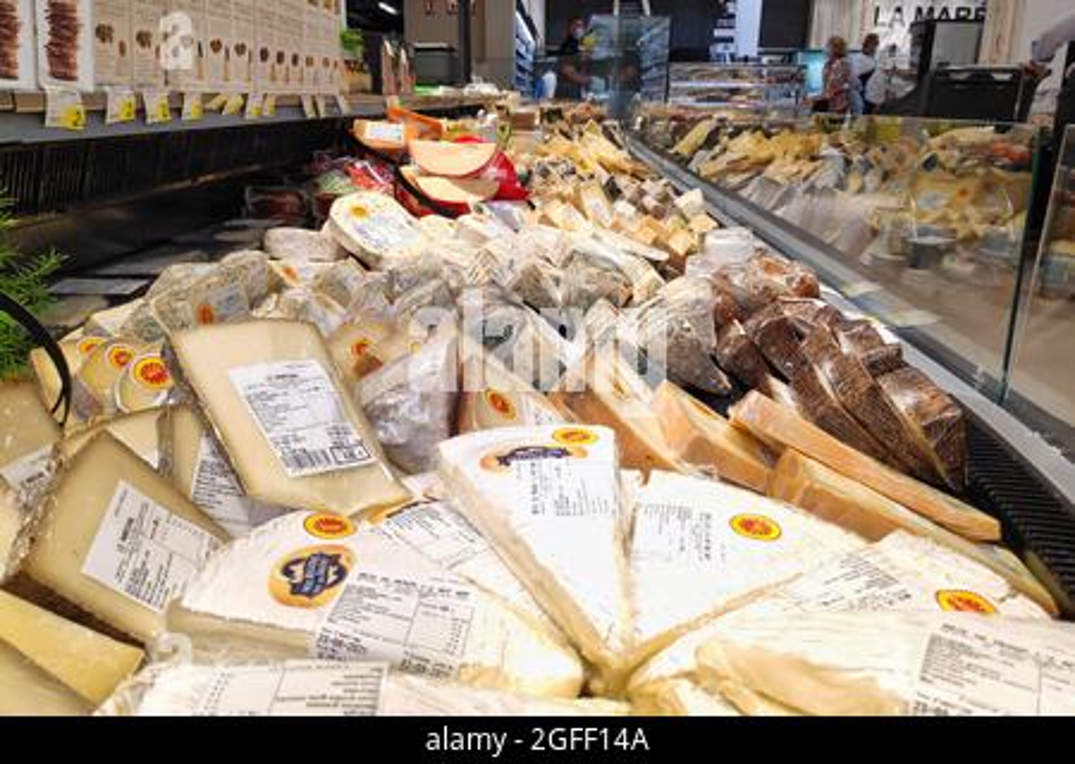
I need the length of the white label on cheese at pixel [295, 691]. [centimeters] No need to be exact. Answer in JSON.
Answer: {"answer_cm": 6}
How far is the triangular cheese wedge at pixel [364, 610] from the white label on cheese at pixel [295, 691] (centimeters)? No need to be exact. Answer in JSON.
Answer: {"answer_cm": 6}
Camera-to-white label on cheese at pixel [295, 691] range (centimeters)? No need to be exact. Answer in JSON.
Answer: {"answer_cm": 44}
